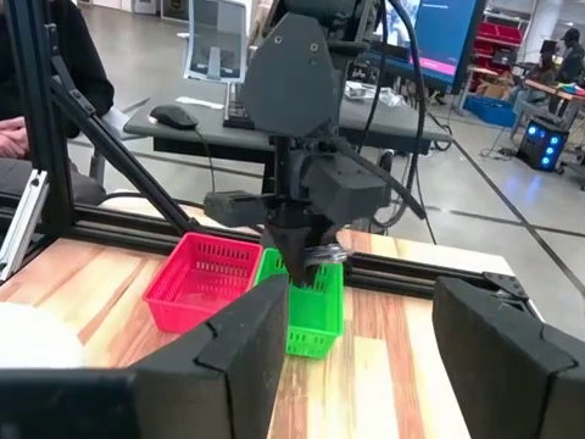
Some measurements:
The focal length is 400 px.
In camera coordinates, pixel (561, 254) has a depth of 265.3 cm.
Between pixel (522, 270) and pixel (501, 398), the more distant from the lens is pixel (522, 270).
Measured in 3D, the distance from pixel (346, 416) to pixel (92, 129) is 47.5 cm.
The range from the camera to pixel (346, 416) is 41.7 cm.
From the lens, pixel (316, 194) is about 33.0 cm away.
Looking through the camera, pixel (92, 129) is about 54.1 cm away.
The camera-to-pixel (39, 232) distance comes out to 62.0 cm.
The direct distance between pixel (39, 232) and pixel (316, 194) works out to 49.4 cm.
